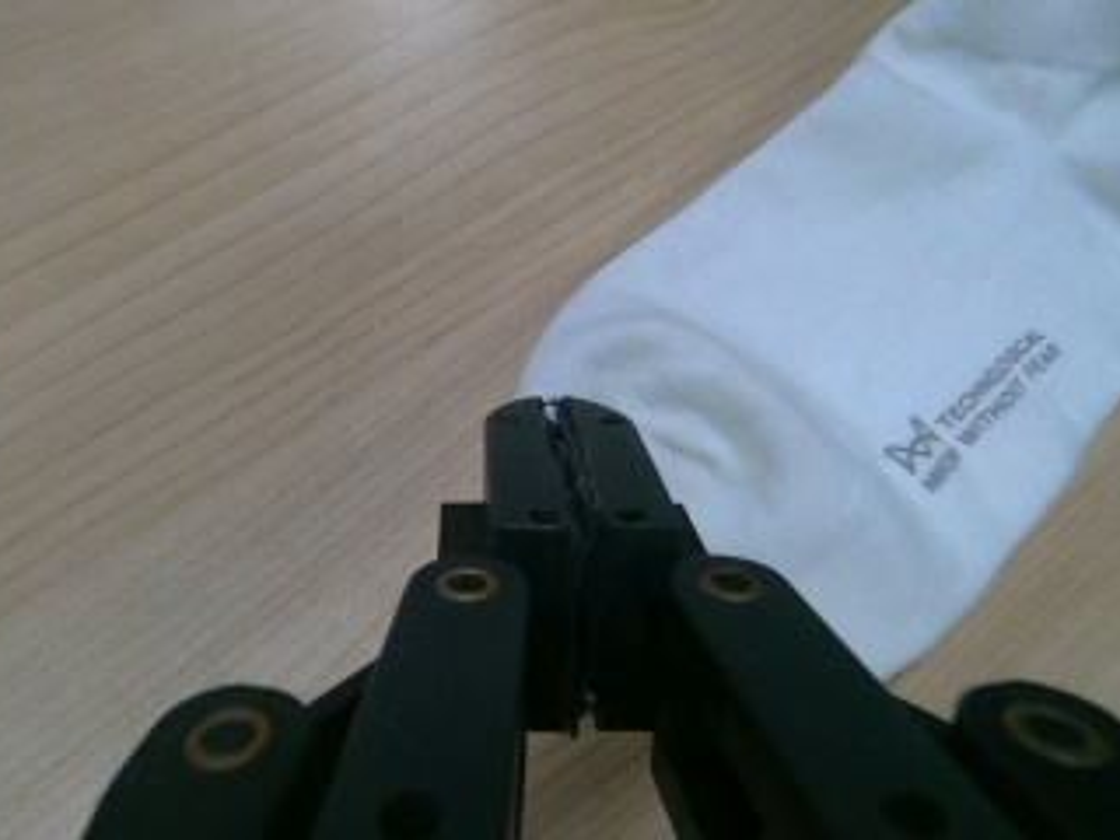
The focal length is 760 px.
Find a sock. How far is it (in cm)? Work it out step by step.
Position in the image: (873, 337)
Opposite edges: (781, 131), (1111, 406)
Size in pixels = √((1111 - 781)² + (406 - 131)²) = 430 px
Real size ≈ 8.4 cm
Depth = focal length · real size / size in pixels = 760 · 8.4 / 430 = 14.8 cm
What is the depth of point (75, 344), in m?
0.15
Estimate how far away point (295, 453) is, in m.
0.14
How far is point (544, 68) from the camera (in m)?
0.18
